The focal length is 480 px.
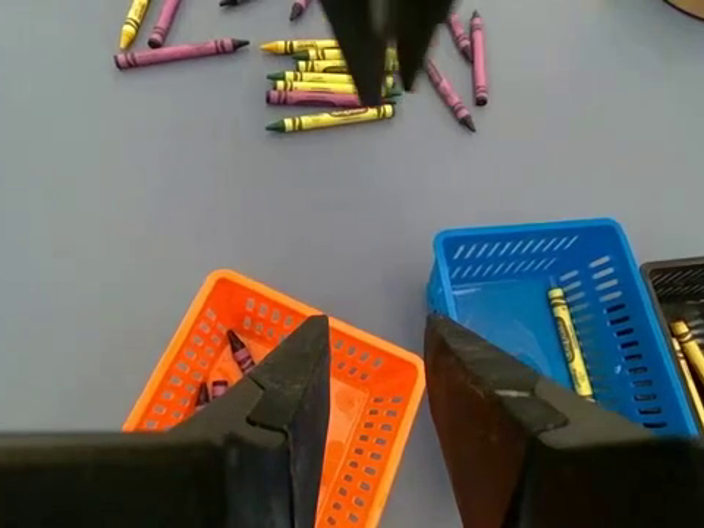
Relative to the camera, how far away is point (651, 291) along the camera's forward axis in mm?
264

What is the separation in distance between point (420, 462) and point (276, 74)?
0.265 m

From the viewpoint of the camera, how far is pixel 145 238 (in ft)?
0.921

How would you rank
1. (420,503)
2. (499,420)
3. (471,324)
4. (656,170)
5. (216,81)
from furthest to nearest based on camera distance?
(656,170)
(216,81)
(471,324)
(420,503)
(499,420)

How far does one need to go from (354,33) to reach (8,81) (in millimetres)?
244

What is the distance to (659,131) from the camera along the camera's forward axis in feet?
1.252

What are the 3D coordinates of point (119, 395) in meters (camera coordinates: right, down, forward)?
(-0.124, 0.070, 0.249)

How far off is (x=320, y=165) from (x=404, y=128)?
68 mm

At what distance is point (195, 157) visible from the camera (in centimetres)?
30.4

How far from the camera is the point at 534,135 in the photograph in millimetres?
359

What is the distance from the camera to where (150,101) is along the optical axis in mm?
313

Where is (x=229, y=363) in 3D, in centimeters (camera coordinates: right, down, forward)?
(-6.8, 5.5, 26.2)

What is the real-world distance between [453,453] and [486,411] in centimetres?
2.1

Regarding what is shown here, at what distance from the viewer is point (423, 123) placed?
1.131 feet

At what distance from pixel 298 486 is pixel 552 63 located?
0.407m

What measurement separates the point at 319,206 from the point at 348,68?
107 mm

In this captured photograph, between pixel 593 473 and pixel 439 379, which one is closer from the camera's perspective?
pixel 593 473

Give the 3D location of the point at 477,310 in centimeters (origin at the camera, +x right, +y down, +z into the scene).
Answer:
(7.7, 2.9, 30.1)

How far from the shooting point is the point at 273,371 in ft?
0.251

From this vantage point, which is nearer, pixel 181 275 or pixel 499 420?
pixel 499 420

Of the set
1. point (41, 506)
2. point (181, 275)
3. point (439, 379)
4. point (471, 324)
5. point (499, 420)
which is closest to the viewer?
point (41, 506)

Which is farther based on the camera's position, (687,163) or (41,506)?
(687,163)

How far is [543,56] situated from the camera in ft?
1.272
